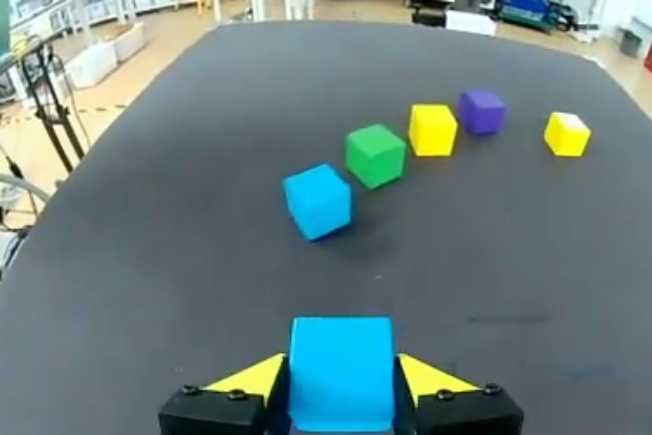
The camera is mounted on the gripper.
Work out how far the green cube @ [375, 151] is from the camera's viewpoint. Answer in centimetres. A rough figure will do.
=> 24
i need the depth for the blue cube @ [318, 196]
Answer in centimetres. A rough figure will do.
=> 21
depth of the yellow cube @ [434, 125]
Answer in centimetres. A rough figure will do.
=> 27
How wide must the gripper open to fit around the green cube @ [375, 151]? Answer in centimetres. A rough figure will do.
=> 4
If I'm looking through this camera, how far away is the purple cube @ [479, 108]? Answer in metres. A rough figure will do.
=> 0.29
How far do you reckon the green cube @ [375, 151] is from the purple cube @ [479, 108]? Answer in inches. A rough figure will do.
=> 5
